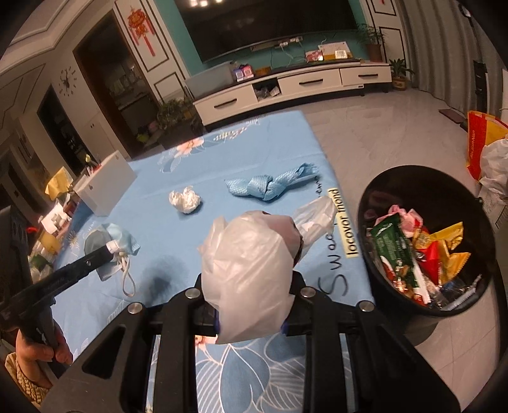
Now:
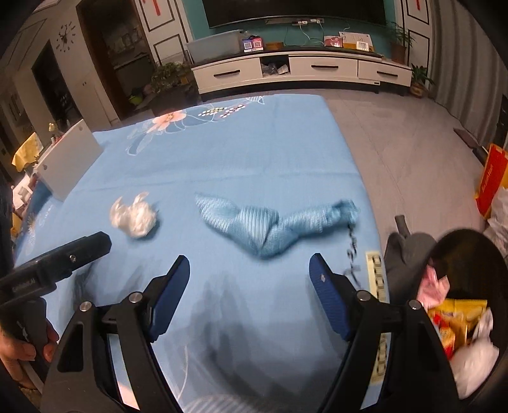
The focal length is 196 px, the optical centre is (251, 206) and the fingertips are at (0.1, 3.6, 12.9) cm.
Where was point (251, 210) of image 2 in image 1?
[257, 177]
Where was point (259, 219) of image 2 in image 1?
[261, 179]
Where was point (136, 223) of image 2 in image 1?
[188, 201]
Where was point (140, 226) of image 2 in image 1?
[191, 203]
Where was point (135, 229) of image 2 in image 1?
[187, 205]
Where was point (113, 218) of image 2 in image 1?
[172, 201]
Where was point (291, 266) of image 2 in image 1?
[284, 203]
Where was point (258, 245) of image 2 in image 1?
[263, 192]
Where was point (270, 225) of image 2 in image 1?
[268, 181]
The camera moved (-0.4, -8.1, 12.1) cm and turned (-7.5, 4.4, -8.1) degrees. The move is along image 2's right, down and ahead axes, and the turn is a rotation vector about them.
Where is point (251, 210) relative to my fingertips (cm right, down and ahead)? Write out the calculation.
In image 1: (257, 177)
Lens distortion: small
Without the rotation = (257, 177) rotated by (7.5, -4.4, 8.1) degrees = (248, 150)
Parallax in y = 150 - 210 = -60 px
Pixels from centre = 150 - 206 = -56 px
Depth = (focal length * move down - pixels from centre * move ahead) / parallax = (196 * (-8.1) - (-56) * 12.1) / (-60) = (-1587.6 - (-677.6)) / (-60) = -910 / (-60) = 15.2 cm
Right of the camera = (x - centre x) * depth / focal length = (251 - 251) * 15.2 / 196 = 0.0 cm
Down from the camera = (y - centre y) * depth / focal length = (210 - 206) * 15.2 / 196 = 0.3 cm
From the fingertips = (right, down, depth) - fingertips = (0.0, 0.3, 15.2) - (0.1, 3.6, 12.9) = (-0.1, -3.3, 2.3) cm
Between the fingers? no
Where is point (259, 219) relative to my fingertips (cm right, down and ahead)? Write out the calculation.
In image 1: (261, 179)
Lens distortion: small
Without the rotation = (261, 179) rotated by (7.5, -4.4, 8.1) degrees = (252, 153)
Parallax in y = 153 - 219 = -66 px
Pixels from centre = 153 - 206 = -53 px
Depth = (focal length * move down - pixels from centre * move ahead) / parallax = (196 * (-8.1) - (-53) * 12.1) / (-66) = (-1587.6 - (-641.3)) / (-66) = -946.3 / (-66) = 14.3 cm
Right of the camera = (x - centre x) * depth / focal length = (259 - 251) * 14.3 / 196 = 0.6 cm
Down from the camera = (y - centre y) * depth / focal length = (219 - 206) * 14.3 / 196 = 0.9 cm
From the fingertips = (right, down, depth) - fingertips = (0.6, 0.9, 14.3) - (0.1, 3.6, 12.9) = (0.5, -2.7, 1.4) cm
Between the fingers? no
